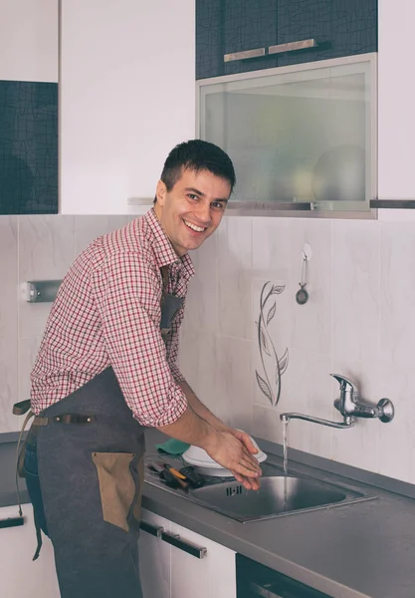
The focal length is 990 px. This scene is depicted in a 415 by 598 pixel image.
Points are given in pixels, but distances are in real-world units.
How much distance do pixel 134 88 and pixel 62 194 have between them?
1.22 ft

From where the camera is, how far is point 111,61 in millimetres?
2799

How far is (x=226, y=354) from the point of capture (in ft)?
10.5

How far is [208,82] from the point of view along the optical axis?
2.70m

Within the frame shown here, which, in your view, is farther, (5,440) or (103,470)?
(5,440)

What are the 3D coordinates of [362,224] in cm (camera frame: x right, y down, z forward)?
(40, -19, 257)

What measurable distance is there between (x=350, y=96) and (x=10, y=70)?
103 cm

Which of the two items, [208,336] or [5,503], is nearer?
[5,503]

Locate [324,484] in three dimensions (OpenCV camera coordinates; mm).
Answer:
(315, 498, 2650)

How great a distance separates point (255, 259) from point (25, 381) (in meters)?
0.89

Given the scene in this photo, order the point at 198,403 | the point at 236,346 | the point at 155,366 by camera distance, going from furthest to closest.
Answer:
the point at 236,346
the point at 198,403
the point at 155,366

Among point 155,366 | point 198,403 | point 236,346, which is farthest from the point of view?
point 236,346

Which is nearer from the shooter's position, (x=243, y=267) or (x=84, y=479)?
(x=84, y=479)

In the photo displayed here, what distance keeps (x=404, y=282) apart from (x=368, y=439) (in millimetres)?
442

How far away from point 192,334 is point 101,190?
2.43ft

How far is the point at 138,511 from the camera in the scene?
2494mm

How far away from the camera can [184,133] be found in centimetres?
278

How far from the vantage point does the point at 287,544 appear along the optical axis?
216 centimetres

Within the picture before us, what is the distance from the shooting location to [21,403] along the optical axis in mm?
2740

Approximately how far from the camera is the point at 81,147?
9.32ft

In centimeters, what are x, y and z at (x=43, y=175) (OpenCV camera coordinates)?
(-47, -35, 285)

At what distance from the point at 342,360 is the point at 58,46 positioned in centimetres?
119

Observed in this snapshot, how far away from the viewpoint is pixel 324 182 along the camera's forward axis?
7.76 feet
